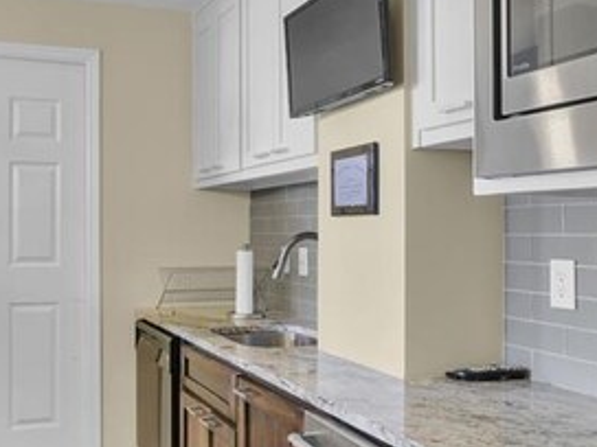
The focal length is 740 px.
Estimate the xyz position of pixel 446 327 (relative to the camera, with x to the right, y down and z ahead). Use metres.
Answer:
(0.40, 0.29, 2.10)

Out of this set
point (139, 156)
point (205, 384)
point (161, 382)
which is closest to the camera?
point (205, 384)

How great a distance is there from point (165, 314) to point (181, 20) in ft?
5.16

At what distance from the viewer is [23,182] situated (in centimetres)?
363

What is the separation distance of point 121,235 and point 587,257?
8.25ft

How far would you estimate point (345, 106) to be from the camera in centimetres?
236

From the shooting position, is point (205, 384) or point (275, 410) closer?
point (275, 410)

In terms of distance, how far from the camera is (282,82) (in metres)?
2.84

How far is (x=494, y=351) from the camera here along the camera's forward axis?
2.15 meters

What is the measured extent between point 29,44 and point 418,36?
2357mm

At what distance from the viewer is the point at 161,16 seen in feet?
12.8

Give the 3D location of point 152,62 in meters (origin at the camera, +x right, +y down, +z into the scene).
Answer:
(-0.78, -0.86, 3.89)

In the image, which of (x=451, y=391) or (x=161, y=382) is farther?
(x=161, y=382)

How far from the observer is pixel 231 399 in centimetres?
242

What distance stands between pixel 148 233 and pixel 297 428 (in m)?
2.11

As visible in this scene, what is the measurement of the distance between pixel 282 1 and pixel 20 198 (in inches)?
67.0

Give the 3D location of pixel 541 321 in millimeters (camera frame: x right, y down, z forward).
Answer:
(634, 257, 2034)

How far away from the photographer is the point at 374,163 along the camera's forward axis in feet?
7.17

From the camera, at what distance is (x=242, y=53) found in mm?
3257

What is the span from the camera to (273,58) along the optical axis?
2951 millimetres

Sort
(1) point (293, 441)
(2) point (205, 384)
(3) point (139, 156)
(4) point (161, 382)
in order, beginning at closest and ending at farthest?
(1) point (293, 441)
(2) point (205, 384)
(4) point (161, 382)
(3) point (139, 156)

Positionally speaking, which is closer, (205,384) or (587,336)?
(587,336)

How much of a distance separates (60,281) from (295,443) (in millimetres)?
2231
